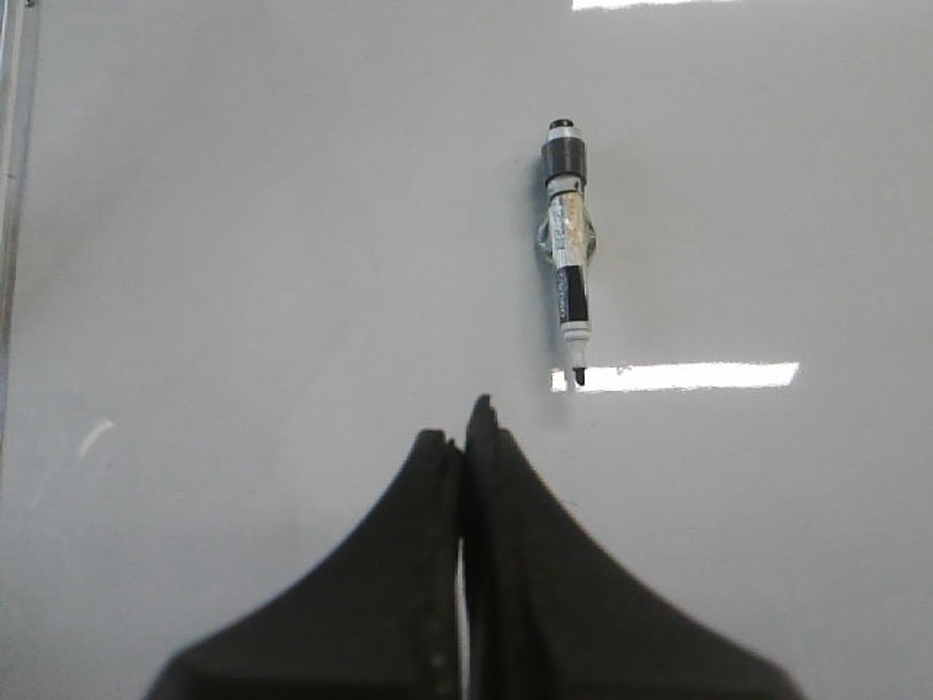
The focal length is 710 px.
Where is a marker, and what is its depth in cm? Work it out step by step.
Pixel: (564, 234)
Edge pixels: (567, 120), (567, 347)
Size in pixels = 347 - 120 = 227 px
Actual size ≈ 11.6 cm
Distance from the camera = focal length * actual size / size in pixels = 710 * 11.6 / 227 = 36.3 cm
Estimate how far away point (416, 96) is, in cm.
39.9
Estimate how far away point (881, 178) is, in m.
0.374
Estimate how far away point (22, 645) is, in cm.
35.8
